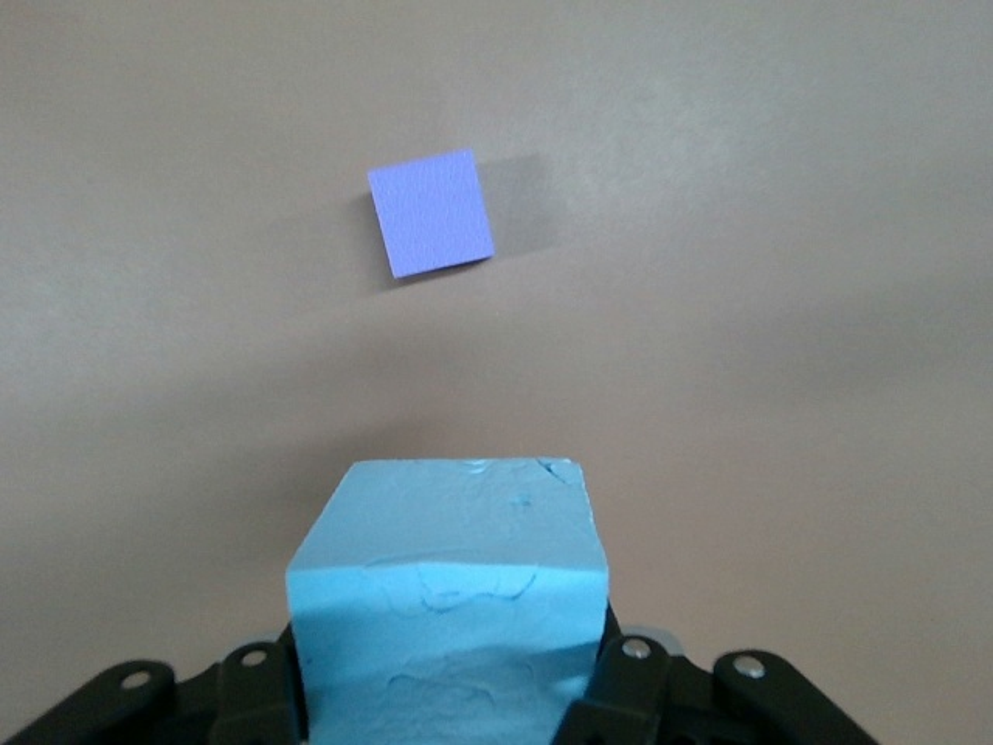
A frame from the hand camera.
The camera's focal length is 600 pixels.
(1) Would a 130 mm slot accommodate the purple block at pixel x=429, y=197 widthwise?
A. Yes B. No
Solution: A.
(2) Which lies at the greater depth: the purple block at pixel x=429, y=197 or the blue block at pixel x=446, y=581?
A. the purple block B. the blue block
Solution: A.
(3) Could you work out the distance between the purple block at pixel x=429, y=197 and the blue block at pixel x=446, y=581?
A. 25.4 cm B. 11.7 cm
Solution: A.
